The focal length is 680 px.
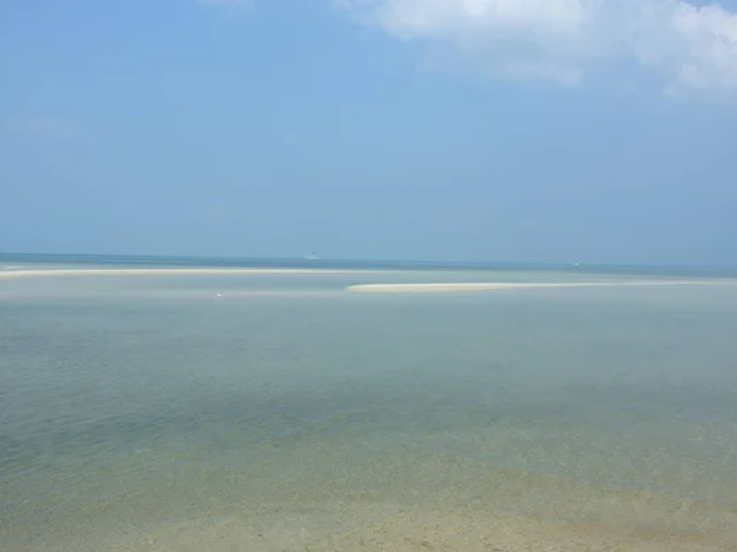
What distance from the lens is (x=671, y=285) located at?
75616mm

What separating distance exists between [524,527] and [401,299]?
126 feet

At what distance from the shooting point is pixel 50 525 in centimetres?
768

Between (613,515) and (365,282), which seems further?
(365,282)

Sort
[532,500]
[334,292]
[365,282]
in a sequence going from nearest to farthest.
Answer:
[532,500], [334,292], [365,282]

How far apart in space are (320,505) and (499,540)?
2.21 meters

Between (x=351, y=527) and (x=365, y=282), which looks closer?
(x=351, y=527)

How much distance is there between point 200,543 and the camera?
23.9 feet

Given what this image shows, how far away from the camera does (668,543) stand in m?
7.33

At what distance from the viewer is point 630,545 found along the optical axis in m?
7.26

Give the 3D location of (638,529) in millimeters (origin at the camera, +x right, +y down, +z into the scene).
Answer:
(3059, 2871, 7692)

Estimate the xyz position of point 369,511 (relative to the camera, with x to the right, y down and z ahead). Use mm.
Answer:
(18, 2812, 8157)

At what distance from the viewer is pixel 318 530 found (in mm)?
7603

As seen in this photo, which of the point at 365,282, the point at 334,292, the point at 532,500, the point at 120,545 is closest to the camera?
the point at 120,545

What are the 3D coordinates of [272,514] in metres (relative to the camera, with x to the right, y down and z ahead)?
(-1.13, 2.81, 8.06)

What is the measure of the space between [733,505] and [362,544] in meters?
4.77

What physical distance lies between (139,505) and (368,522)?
2.79 m

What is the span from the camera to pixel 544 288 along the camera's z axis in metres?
63.6

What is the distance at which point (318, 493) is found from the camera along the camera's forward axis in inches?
344

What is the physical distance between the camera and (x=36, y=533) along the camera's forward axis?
747cm

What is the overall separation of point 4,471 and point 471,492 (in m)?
6.35

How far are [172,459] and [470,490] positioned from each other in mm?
4395
